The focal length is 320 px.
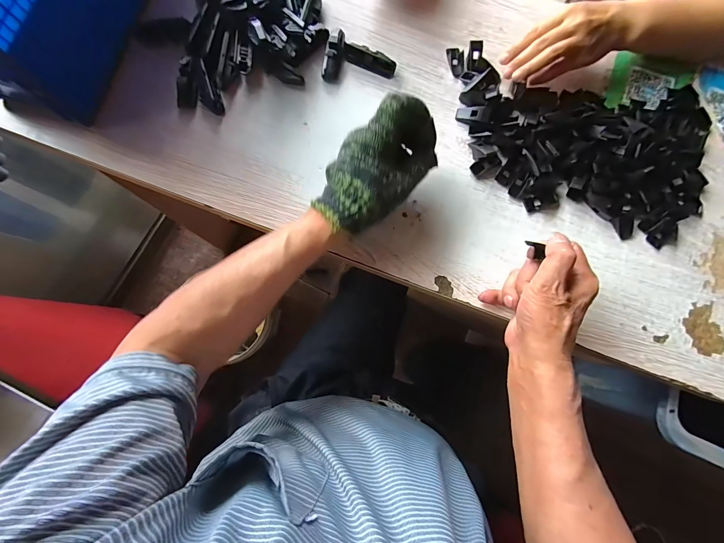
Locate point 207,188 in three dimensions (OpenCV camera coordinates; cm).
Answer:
(-19.1, -10.3, 39.4)

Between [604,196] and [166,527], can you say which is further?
[604,196]

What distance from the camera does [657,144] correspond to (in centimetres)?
37.4

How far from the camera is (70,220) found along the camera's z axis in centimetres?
99.2

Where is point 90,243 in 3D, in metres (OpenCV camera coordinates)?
(-0.938, -0.099, 1.103)

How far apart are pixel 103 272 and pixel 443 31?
53.94 inches

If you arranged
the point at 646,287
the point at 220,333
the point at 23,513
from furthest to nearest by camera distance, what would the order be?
1. the point at 646,287
2. the point at 220,333
3. the point at 23,513

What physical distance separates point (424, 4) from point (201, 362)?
0.55 metres

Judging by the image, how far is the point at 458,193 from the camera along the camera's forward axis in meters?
0.40

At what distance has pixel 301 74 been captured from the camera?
16.66 inches

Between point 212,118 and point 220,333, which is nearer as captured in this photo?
point 220,333

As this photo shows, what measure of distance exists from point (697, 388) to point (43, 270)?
1.56 m

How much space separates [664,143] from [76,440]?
0.62m

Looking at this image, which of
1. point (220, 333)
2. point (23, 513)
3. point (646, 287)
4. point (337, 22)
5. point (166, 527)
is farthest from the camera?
point (337, 22)

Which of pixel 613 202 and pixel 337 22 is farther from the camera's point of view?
pixel 337 22

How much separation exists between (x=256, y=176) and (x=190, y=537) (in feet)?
1.15

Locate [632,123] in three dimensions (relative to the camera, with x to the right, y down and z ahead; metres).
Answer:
(0.331, -0.182, 0.392)

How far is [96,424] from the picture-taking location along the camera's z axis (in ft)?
0.73

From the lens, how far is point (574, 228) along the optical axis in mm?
390

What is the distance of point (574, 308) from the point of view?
29.3 centimetres

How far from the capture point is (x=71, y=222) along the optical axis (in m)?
1.00

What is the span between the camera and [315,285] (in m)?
1.12

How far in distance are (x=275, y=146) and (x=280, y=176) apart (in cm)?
4.1
